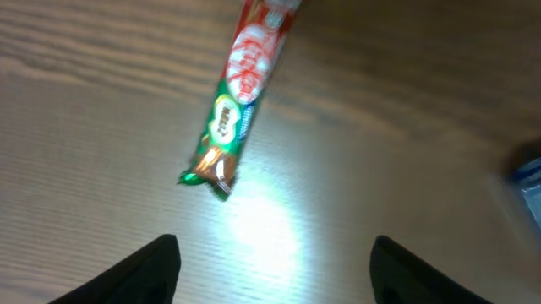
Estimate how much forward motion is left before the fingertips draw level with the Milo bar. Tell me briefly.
About 0.10m along the axis.
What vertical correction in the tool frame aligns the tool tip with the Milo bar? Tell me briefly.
Just 0.07m up.
